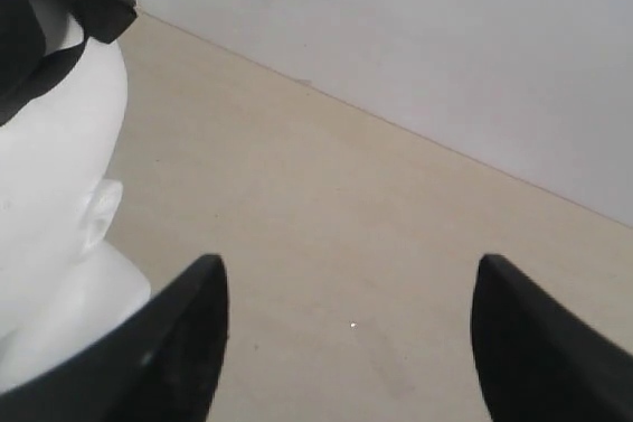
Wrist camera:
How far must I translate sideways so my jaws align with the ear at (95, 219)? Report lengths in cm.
Left: 14cm
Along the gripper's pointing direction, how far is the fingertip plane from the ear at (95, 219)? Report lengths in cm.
Approximately 17cm
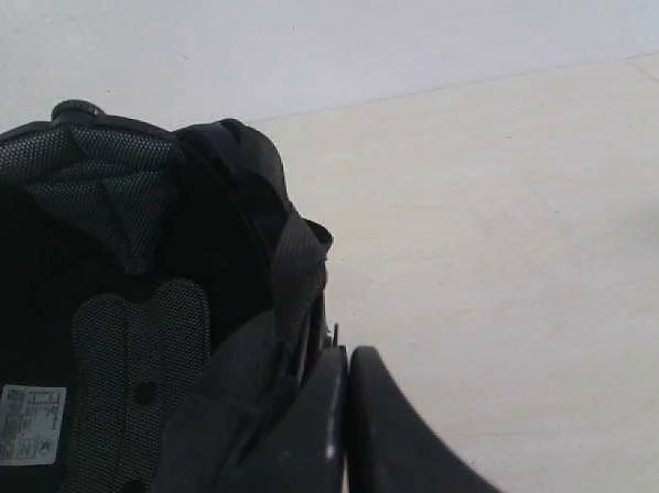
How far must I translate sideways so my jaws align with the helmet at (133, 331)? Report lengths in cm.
Left: 12cm
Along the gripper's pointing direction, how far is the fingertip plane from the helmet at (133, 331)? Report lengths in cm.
Approximately 17cm
